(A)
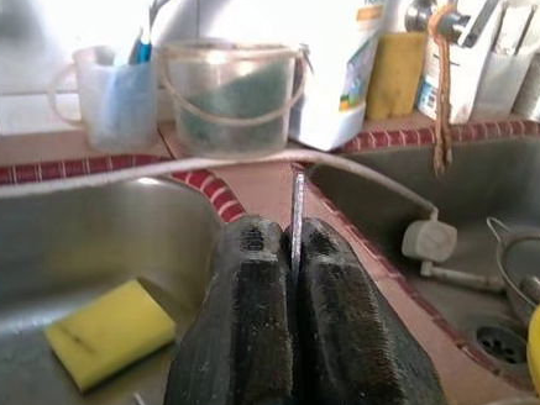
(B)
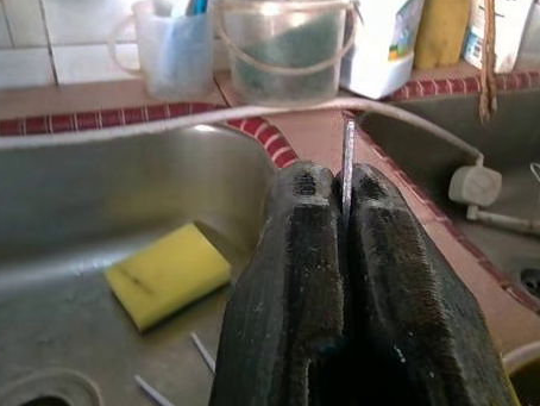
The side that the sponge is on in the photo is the left.
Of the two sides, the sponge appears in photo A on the left.
